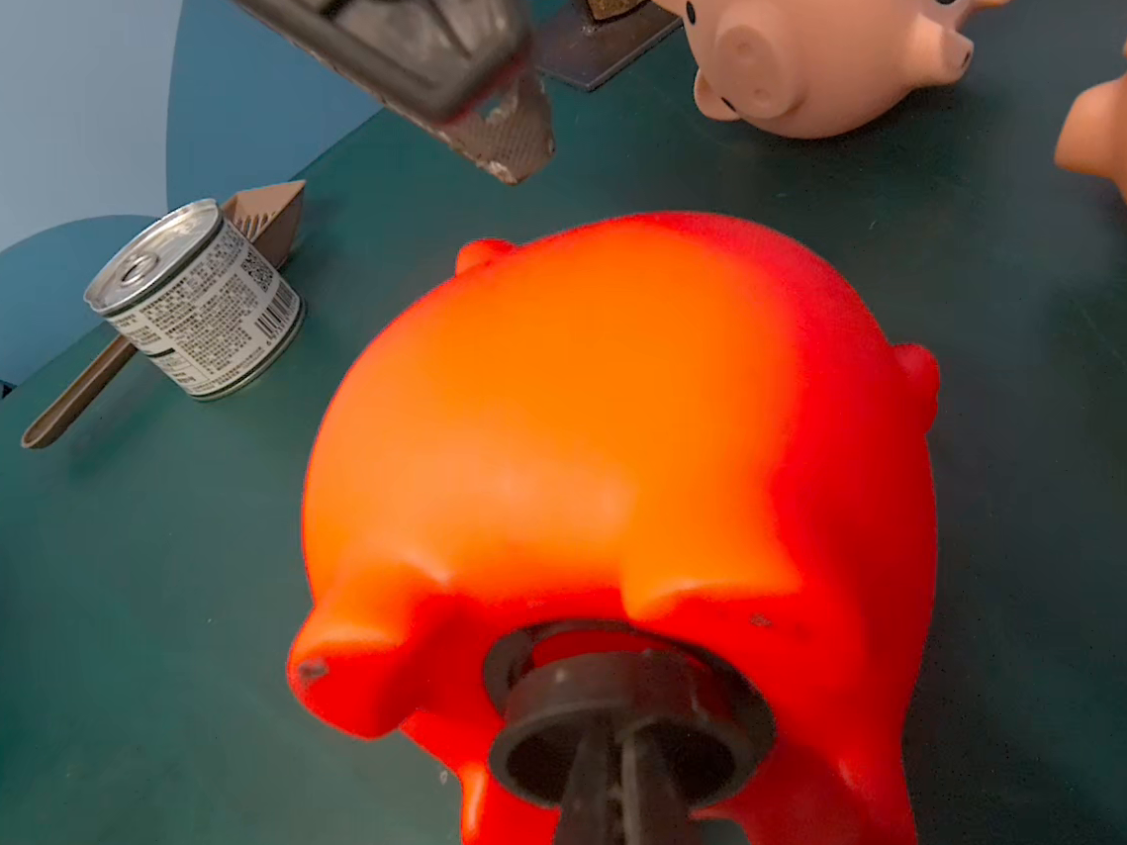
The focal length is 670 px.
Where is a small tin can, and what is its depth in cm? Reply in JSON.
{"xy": [193, 294], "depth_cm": 31.8}
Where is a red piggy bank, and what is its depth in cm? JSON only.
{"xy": [621, 442], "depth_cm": 8.3}
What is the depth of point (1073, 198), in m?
0.21
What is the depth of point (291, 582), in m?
0.24
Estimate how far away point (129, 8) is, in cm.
47.2
